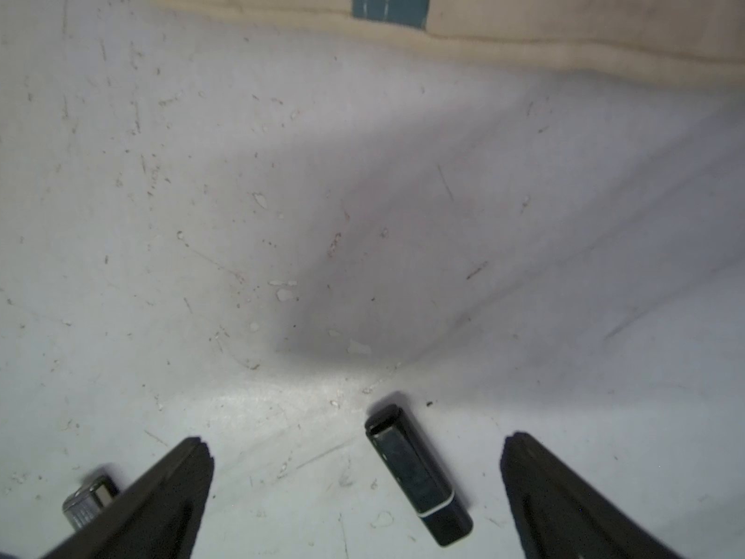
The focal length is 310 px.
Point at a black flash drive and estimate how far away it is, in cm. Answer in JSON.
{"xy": [391, 433], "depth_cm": 12.1}
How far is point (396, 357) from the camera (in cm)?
12.6
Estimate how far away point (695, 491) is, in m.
0.12
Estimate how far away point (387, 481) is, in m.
0.13
